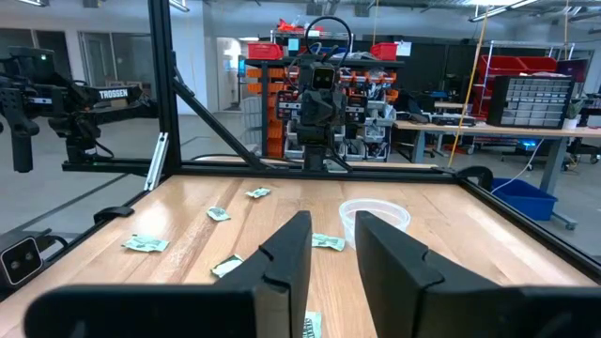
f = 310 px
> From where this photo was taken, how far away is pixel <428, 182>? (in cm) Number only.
76.9
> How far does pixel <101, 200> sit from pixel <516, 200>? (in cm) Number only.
355.5
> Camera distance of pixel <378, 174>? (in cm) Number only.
76.9
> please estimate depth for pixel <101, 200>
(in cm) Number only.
270.7
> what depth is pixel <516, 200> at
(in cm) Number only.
248.2
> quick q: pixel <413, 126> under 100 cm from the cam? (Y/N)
N
